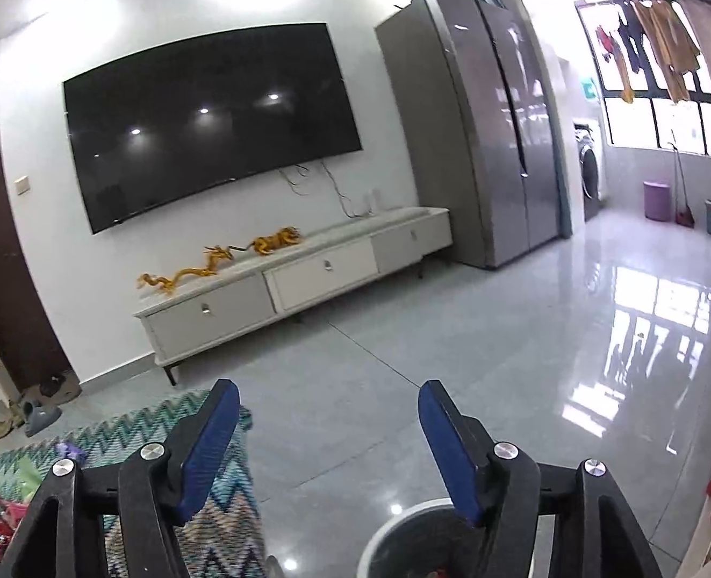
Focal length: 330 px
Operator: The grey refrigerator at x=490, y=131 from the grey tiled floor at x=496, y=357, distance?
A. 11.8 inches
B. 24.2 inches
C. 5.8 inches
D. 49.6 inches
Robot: D
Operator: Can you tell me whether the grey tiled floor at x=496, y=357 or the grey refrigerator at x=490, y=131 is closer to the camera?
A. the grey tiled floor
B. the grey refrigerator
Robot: A
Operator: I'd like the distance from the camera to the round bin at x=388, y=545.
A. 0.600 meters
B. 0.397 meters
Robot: B
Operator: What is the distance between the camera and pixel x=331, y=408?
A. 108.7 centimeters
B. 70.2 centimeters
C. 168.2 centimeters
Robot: A
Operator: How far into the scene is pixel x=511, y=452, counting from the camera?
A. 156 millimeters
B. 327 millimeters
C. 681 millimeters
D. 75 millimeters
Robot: D
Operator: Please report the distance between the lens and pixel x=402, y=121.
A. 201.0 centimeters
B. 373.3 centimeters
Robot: A
